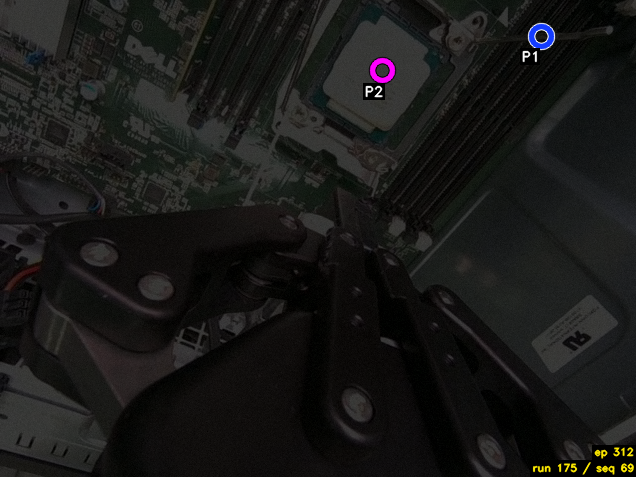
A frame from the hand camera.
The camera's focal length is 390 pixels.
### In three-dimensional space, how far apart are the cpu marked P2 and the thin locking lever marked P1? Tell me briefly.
My estimate is 6.8 centimetres.

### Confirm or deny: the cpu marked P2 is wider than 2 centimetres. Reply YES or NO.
YES

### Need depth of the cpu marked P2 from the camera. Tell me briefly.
Close to 19.2 centimetres.

